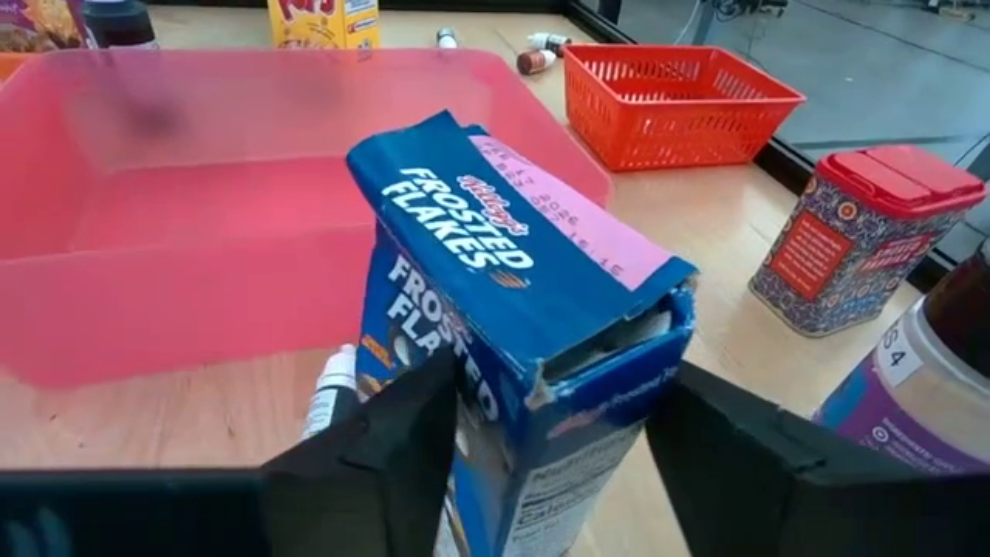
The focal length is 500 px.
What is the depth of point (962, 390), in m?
0.123
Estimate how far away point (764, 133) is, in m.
0.365
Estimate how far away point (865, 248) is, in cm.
21.8
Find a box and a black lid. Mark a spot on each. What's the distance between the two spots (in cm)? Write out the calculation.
Box: at (314, 23), depth: about 37.1 cm
Black lid: at (956, 302), depth: about 12.4 cm
Difference across the image: about 31.9 cm
Depth difference = 37.1 - 12.4 = 24.7 cm
Total distance = sqrt(difference across the image^2 + depth difference^2) = sqrt(31.9^2 + 24.7^2) = 40.3 cm
